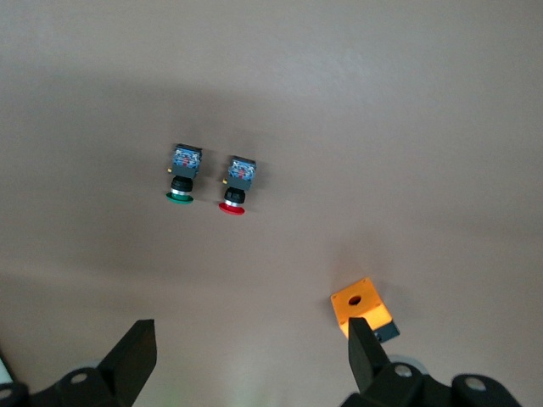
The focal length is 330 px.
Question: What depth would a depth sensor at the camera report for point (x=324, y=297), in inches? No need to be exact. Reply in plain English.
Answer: Around 22 inches.

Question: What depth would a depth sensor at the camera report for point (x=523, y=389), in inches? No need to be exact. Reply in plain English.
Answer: Around 25 inches.

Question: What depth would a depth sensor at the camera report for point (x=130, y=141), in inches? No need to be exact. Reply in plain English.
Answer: Around 18 inches.

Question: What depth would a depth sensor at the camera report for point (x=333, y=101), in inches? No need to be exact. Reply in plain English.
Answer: Around 17 inches.

